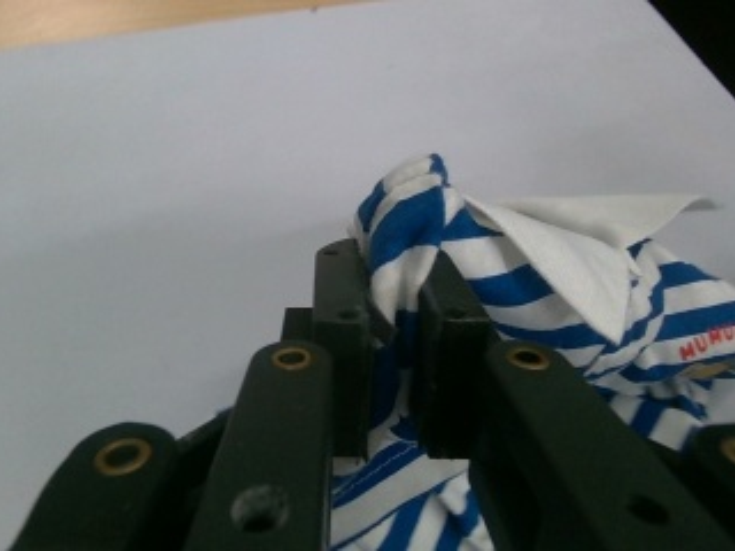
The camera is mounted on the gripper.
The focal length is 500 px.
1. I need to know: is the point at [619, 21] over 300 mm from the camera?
Yes.
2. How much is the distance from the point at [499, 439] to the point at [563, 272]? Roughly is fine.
63 mm.
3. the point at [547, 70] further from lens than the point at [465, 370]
Yes.
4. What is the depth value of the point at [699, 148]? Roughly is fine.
420 mm.
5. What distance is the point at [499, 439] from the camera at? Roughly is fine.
71 mm.
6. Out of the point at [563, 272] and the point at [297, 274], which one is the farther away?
The point at [297, 274].
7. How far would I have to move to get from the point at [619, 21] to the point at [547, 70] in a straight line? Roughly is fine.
149 mm.
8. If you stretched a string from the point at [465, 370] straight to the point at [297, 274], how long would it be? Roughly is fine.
139 mm.
